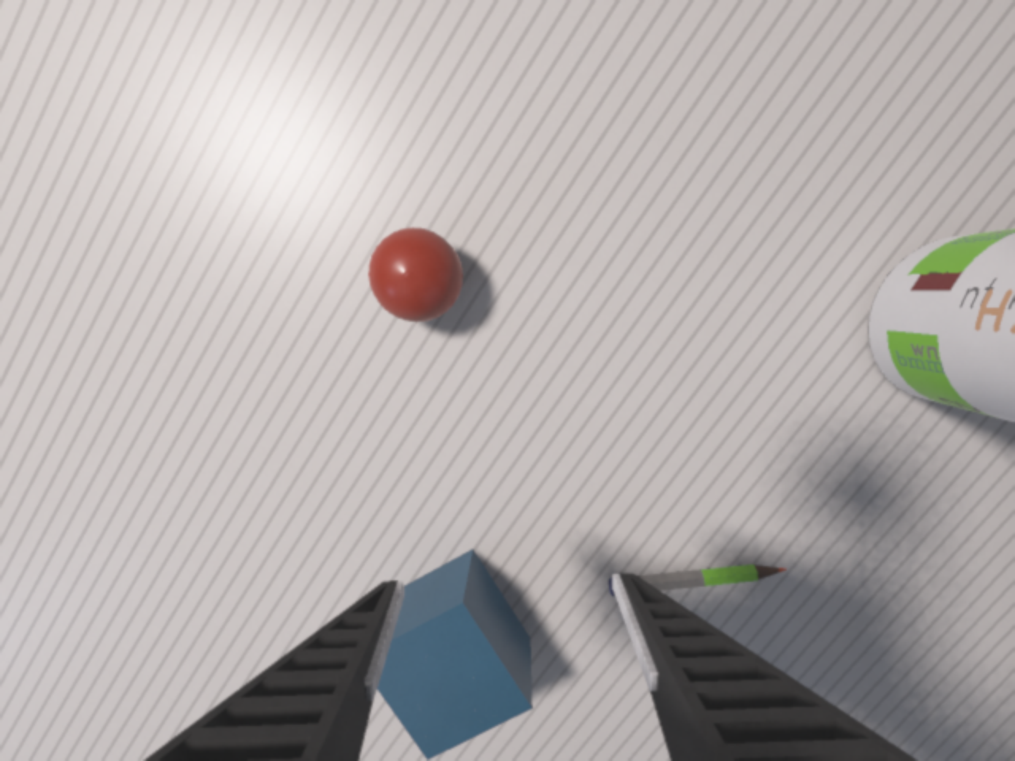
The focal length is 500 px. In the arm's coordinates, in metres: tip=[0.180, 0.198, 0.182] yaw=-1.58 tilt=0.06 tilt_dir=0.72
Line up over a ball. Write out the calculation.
Ball: at (414, 275)
Going straight down, the gripper lands at: (514, 450)
Offset right in the image: about -0.036 m
Offset up in the image: about 0.085 m
Image right, in the arm's axes = (cos(yaw), sin(yaw)) = (cos(-1.58), sin(-1.58)) = (-0.009, -1.000)
Image up, in the arm's axes = (-sin(yaw), cos(yaw)) = (1.000, -0.009)
Move = offset right * image right + offset up * image up = -0.036 * (-0.009, -1.000) + 0.085 * (1.000, -0.009) = (0.085, 0.035) m
Goal = tip + move = (0.180, 0.198) + (0.085, 0.035) = (0.265, 0.233) m
Distance to move = sqrt(0.085^2 + 0.035^2) = 0.092 m
Lined up already (within 0.02 m)? 0.092 >= 0.02, so no
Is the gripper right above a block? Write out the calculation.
Block: at (455, 658)
Going straight down, the gripper lands at: (514, 450)
Offset right in the image: about -0.027 m
Offset up in the image: about -0.079 m
Image right, in the arm's axes = (cos(yaw), sin(yaw)) = (cos(-1.58), sin(-1.58)) = (-0.009, -1.000)
Image up, in the arm's axes = (-sin(yaw), cos(yaw)) = (1.000, -0.009)
Move = offset right * image right + offset up * image up = -0.027 * (-0.009, -1.000) + (-0.079) * (1.000, -0.009) = (-0.079, 0.028) m
Goal = tip + move = (0.180, 0.198) + (-0.079, 0.028) = (0.101, 0.226) m
Distance to move = sqrt((-0.079)^2 + 0.028^2) = 0.084 m
Lined up (within 0.02 m)? 0.084 >= 0.02, so no
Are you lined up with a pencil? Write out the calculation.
Pencil: at (706, 577)
Going straight down, the gripper lands at: (514, 450)
Offset right in the image: about 0.094 m
Offset up in the image: about -0.065 m
Image right, in the arm's axes = (cos(yaw), sin(yaw)) = (cos(-1.58), sin(-1.58)) = (-0.009, -1.000)
Image up, in the arm's axes = (-sin(yaw), cos(yaw)) = (1.000, -0.009)
Move = offset right * image right + offset up * image up = 0.094 * (-0.009, -1.000) + (-0.065) * (1.000, -0.009) = (-0.066, -0.093) m
Goal = tip + move = (0.180, 0.198) + (-0.066, -0.093) = (0.114, 0.105) m
Distance to move = sqrt((-0.066)^2 + (-0.093)^2) = 0.114 m
Lined up (within 0.02 m)? 0.114 >= 0.02, so no
